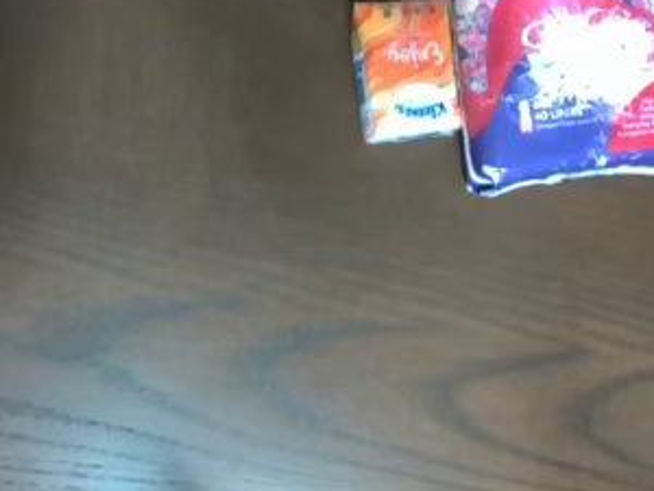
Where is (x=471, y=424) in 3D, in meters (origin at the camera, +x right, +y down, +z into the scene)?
(0.090, 0.110, 0.423)

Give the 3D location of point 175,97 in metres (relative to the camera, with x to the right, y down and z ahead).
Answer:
(-0.082, -0.081, 0.413)

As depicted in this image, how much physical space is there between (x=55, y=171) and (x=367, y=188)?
16.9 cm

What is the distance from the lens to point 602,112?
0.381 meters

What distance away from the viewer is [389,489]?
415 mm

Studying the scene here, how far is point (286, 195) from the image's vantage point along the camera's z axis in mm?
418

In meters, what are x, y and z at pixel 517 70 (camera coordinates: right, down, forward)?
(0.103, -0.094, 0.378)

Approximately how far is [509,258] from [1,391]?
11.62 inches

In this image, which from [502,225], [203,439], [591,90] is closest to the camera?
[591,90]

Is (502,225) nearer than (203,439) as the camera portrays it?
No

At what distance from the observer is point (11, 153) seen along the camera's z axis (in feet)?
1.319

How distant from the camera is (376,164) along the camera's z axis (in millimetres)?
425

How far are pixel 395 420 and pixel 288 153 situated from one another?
16.8 cm

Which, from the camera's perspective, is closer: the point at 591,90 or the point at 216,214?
the point at 591,90

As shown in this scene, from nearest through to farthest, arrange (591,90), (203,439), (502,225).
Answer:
(591,90), (203,439), (502,225)

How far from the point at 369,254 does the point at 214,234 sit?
0.089 meters

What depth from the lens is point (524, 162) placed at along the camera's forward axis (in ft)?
1.256

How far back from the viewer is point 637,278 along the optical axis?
1.449 ft

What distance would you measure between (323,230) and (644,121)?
0.193 meters

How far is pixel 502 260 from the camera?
431 mm

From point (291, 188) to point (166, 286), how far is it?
8.8 centimetres

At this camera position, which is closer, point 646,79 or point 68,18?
point 646,79

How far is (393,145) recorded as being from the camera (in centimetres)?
42.7
